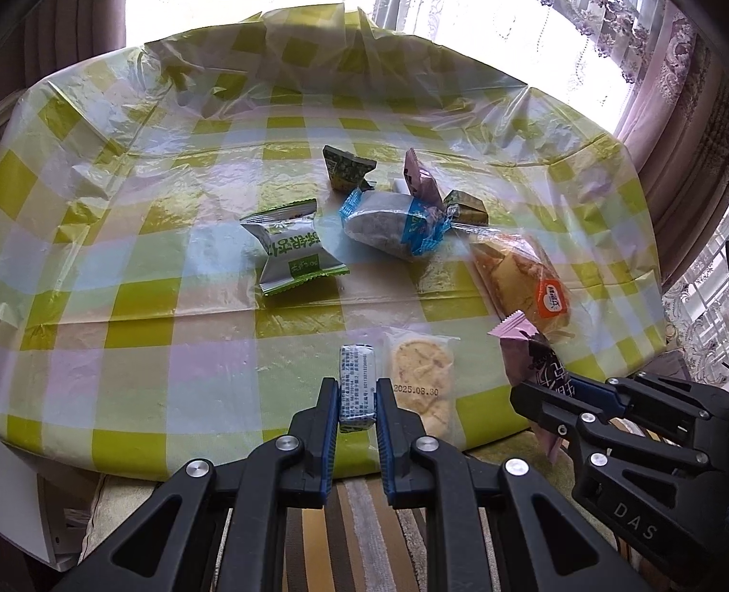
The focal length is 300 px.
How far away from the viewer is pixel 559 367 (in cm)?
12.3

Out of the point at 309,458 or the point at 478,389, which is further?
the point at 478,389

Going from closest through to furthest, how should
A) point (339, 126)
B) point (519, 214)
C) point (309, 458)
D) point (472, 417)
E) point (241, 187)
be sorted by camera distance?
point (309, 458) < point (472, 417) < point (241, 187) < point (519, 214) < point (339, 126)

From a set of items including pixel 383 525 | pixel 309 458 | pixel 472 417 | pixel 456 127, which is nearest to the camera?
pixel 309 458

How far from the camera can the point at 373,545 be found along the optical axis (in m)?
0.091

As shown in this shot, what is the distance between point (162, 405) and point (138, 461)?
38 millimetres

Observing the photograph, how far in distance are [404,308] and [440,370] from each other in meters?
0.055

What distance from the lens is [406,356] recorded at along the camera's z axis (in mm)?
162

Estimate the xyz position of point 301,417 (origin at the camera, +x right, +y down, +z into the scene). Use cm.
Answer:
(-2.1, 4.0, 9.0)

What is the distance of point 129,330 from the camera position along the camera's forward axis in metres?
0.149

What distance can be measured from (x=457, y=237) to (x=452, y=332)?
0.107m

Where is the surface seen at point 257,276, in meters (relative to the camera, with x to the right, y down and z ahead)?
(-0.074, -0.014, 0.194)

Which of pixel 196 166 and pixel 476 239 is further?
pixel 196 166

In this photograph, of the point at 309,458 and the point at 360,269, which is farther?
the point at 360,269

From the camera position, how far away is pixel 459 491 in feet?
0.187

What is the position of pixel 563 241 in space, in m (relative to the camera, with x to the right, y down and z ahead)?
(0.258, -0.074, 0.316)

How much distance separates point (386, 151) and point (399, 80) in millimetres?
265

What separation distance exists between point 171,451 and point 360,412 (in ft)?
0.356

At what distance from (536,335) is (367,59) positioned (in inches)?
22.00

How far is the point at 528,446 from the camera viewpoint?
154 mm

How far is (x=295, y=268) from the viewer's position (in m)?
0.187

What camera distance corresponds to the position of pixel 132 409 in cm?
12.2

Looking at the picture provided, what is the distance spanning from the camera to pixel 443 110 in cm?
49.0
